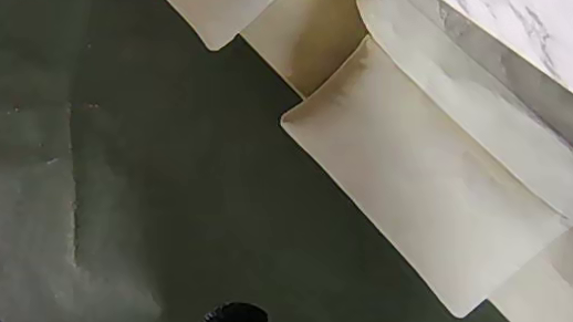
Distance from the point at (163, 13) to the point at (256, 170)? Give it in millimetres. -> 245
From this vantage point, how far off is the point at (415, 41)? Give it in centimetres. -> 70.2
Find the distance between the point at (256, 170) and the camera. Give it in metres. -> 0.707
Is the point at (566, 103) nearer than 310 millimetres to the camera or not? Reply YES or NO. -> NO
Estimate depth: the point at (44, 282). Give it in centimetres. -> 70.1
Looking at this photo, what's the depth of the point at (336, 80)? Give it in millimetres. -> 733
